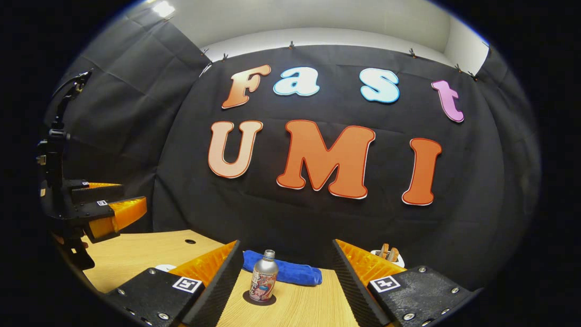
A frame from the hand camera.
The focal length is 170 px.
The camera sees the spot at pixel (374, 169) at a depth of 0.578 m.
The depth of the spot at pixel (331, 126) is 0.653 m.
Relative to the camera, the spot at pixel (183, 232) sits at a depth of 0.674 m.
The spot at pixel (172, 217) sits 0.729 m from the camera.
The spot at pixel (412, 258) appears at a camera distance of 0.464 m.
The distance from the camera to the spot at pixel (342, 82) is 0.680 m.
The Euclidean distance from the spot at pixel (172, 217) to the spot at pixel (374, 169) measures 1.026 m.
